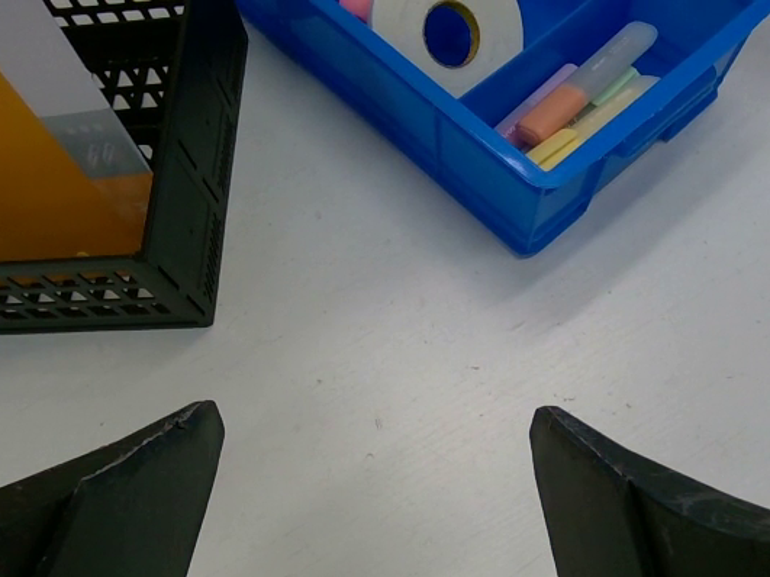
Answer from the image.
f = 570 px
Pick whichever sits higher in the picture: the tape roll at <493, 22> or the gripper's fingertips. The tape roll at <493, 22> is higher in the picture.
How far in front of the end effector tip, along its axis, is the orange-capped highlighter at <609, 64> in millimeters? Looks like 292 mm.
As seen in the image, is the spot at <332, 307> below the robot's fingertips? No.
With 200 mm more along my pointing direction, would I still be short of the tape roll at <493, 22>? Yes
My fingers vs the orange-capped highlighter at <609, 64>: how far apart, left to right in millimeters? Close to 142 mm to the right.
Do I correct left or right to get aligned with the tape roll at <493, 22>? Right.
